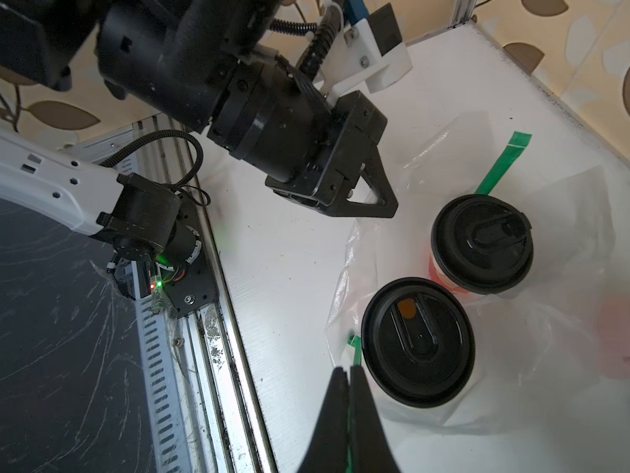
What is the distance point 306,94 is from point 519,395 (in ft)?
1.347

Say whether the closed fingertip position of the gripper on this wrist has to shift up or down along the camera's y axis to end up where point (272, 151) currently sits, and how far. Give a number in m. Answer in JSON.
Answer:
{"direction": "up", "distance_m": 0.098}

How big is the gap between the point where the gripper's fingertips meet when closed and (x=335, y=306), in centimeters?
30.3

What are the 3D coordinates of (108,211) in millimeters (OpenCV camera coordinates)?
(-218, -25, 310)

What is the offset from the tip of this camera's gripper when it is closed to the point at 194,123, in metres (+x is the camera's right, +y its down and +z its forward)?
(-0.078, -0.108, 0.061)

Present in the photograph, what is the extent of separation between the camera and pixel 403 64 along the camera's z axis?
0.663 ft

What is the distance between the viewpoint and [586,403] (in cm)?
29.8

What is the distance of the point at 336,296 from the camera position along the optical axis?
1.310ft

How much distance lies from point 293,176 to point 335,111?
0.157 feet

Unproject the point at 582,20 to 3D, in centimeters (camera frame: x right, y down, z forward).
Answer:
(48.0, -36.3, 41.4)

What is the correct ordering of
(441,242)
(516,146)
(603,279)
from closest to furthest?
(516,146) < (441,242) < (603,279)

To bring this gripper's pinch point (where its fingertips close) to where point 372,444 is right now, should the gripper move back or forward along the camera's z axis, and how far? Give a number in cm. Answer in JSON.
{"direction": "back", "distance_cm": 3.6}

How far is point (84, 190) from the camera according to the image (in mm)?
296

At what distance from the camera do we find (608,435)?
11.14 inches

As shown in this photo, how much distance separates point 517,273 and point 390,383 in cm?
14.2

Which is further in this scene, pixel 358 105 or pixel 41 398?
pixel 41 398

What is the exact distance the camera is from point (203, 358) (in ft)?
1.294

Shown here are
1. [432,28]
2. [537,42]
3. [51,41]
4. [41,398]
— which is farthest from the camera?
[432,28]

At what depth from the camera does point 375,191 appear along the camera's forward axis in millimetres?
226

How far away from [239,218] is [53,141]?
0.423m

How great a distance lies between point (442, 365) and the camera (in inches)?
7.57

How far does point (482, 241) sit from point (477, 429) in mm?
243

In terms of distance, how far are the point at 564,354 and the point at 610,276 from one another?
0.141m

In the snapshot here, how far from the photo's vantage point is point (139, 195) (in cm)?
33.4

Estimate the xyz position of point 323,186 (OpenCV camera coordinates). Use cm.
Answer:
(0.6, -2.8, 15.7)

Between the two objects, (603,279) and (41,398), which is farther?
(41,398)

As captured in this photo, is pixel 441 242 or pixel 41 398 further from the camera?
pixel 41 398
